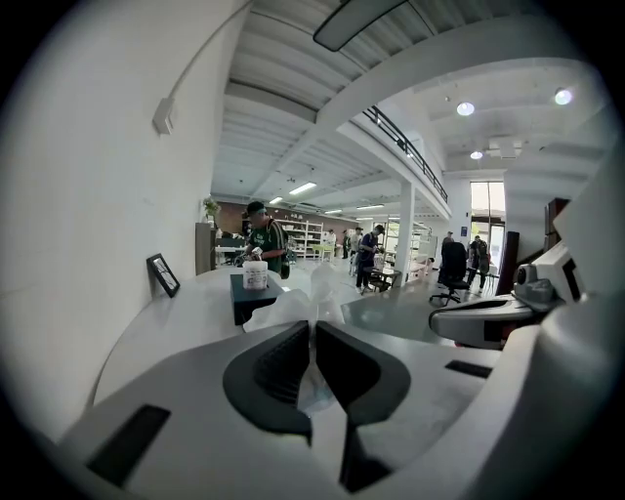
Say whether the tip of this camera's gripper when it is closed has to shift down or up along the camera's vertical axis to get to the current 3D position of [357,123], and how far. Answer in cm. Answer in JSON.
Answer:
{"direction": "up", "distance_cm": 185.4}

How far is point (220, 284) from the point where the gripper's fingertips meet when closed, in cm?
63.3

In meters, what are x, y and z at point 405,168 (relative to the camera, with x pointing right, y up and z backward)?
(1.957, 1.715, -2.554)

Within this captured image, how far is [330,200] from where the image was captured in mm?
4750

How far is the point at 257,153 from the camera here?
261.8cm

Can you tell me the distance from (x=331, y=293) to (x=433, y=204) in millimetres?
5427

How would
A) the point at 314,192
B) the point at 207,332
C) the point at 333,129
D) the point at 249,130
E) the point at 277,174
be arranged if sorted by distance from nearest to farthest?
1. the point at 207,332
2. the point at 333,129
3. the point at 249,130
4. the point at 277,174
5. the point at 314,192

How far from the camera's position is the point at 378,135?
185.9 centimetres

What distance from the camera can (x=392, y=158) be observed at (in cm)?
224.7

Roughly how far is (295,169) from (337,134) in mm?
1866

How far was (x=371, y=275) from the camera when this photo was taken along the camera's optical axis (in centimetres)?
328.9

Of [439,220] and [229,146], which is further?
[439,220]

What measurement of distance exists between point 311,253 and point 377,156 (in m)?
3.612

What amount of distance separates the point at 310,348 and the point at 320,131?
227.0 centimetres

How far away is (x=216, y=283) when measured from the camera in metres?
0.582

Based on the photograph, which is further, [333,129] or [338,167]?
[338,167]

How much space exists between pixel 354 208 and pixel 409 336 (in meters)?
4.021

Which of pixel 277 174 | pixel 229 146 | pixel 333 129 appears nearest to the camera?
pixel 333 129

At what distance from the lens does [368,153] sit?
2023mm

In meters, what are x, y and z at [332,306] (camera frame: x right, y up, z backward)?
(0.017, -0.046, -0.115)

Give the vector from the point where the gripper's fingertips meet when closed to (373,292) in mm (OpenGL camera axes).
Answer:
(1395, -916, -3055)

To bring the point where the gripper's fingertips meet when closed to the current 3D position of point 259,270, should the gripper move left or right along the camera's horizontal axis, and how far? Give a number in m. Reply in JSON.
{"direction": "left", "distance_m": 0.163}

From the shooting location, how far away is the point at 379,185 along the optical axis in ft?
11.771

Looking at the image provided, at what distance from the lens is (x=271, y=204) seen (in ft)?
15.776

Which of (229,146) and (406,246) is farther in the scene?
(406,246)

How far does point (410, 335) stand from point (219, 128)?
3.506 meters

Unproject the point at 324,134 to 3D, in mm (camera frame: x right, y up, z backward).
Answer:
(170, 1574, -1694)
